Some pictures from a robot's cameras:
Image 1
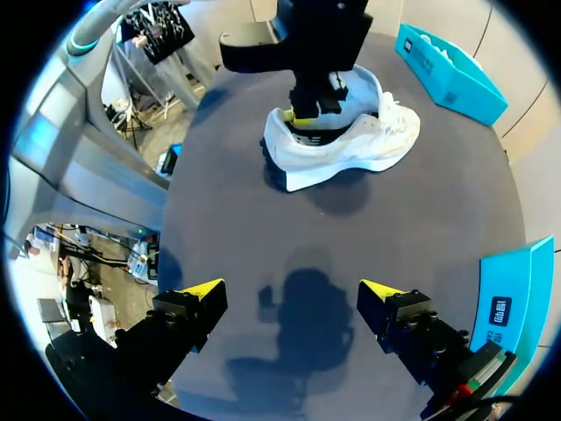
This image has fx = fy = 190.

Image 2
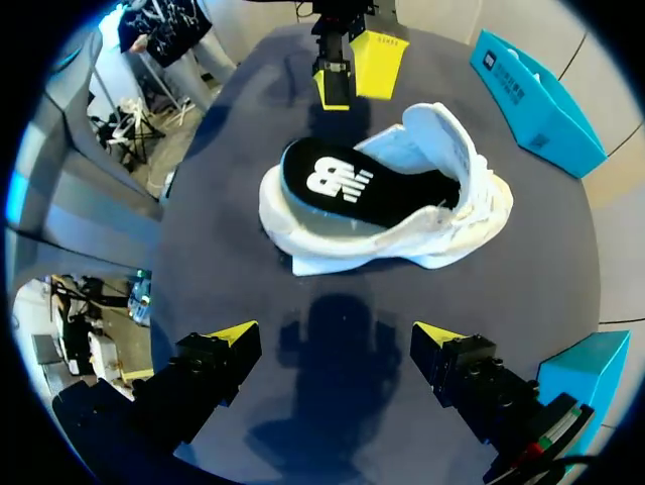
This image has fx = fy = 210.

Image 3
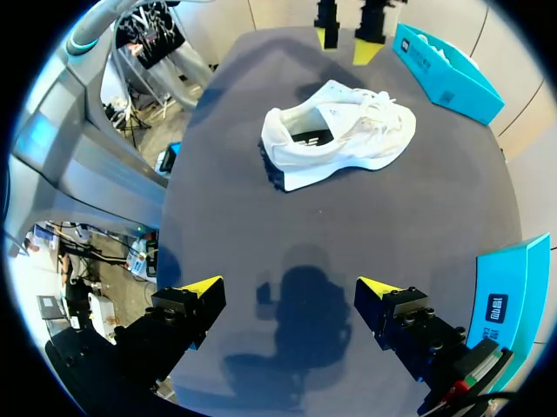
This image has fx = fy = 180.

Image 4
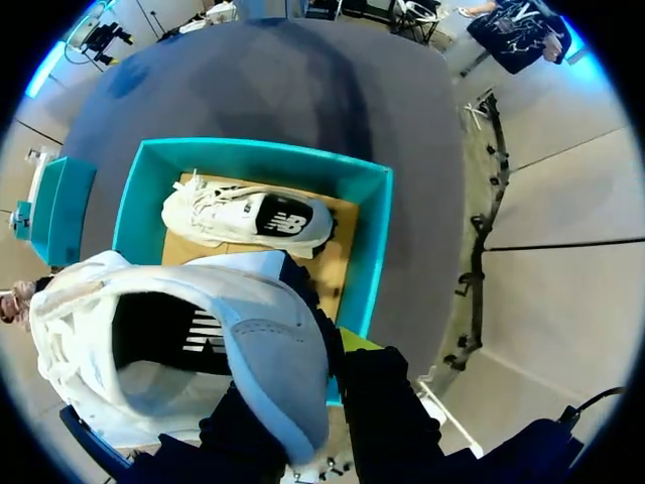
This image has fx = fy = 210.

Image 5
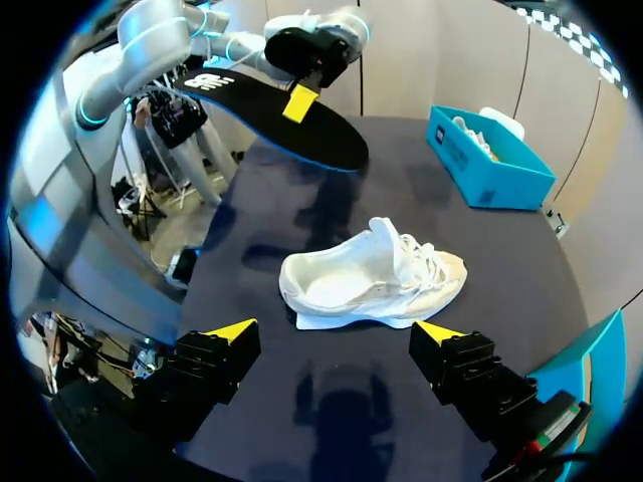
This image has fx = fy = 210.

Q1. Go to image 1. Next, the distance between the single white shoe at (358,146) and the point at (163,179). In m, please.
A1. Around 0.776 m

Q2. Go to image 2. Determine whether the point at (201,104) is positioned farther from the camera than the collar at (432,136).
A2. Yes

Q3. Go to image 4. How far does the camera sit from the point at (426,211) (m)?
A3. Around 0.380 m

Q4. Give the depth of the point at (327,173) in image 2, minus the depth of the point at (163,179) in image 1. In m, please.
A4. -0.496 m

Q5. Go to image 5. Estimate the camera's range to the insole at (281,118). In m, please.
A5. Around 0.181 m

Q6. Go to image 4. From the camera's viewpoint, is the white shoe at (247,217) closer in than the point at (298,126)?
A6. Yes

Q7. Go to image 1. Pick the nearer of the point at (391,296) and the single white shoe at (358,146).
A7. The point at (391,296)

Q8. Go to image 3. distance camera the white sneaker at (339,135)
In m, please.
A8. Around 0.207 m

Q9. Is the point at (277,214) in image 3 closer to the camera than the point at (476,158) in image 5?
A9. Yes

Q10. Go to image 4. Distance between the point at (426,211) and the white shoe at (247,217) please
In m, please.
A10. Around 0.329 m

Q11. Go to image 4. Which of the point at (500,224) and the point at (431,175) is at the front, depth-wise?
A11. The point at (431,175)

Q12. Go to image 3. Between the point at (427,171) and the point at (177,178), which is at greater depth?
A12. The point at (177,178)

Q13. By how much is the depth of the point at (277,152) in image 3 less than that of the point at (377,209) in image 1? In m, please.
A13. 0.047 m

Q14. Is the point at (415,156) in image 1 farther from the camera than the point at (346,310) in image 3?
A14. Yes

